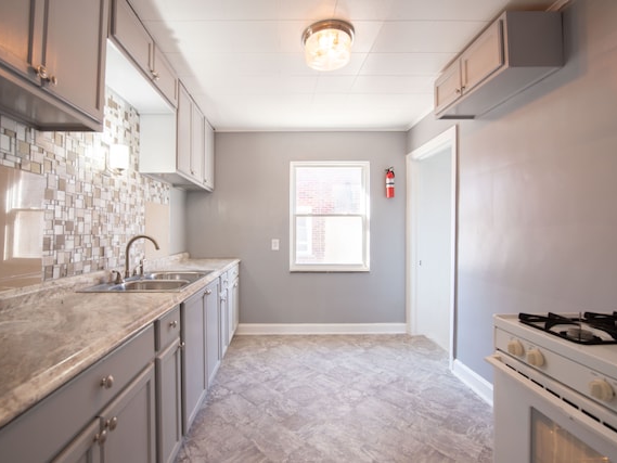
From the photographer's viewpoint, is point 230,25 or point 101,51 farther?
point 230,25

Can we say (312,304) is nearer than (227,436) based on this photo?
No

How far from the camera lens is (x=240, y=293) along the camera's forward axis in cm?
371

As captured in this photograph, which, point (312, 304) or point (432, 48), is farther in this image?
point (312, 304)

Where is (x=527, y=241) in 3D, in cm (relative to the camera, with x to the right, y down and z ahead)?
(132, 6, 179)

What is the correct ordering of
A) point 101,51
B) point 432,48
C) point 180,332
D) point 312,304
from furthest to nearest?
point 312,304 > point 432,48 > point 180,332 > point 101,51

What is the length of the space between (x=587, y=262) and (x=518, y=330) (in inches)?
31.4

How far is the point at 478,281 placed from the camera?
7.51 ft

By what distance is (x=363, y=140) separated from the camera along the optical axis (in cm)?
372

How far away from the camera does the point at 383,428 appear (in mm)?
1948

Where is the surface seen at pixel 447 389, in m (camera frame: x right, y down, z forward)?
(1.12, 1.27, 2.41)

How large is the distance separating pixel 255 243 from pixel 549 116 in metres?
2.97

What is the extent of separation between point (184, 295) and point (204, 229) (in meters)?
2.16

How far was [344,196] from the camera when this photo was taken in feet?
12.4

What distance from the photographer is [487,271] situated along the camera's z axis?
2.18 metres

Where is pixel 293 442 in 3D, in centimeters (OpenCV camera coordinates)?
(-9, 127, 183)

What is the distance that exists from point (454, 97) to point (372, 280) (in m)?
2.26

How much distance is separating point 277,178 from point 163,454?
9.43 feet

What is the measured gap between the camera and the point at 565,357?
813 mm

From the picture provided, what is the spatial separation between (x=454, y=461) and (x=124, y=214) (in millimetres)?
2678

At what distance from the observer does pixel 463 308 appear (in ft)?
8.21

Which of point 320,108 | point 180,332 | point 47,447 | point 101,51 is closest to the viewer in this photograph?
point 47,447

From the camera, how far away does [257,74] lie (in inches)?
94.4
